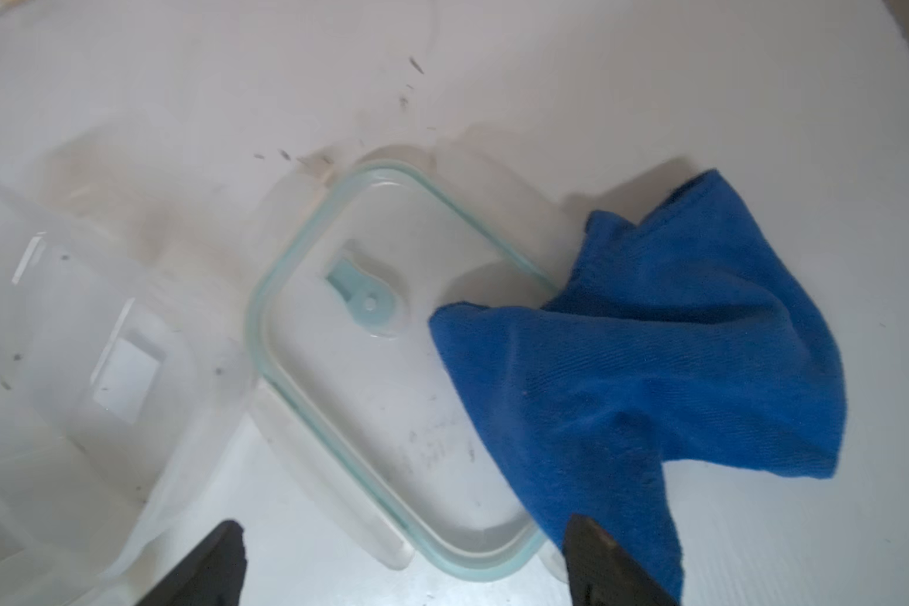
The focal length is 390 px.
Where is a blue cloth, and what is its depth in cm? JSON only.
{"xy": [676, 358], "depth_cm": 17.3}
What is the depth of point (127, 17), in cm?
31.3
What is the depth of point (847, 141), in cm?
20.5
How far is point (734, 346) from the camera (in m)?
0.171
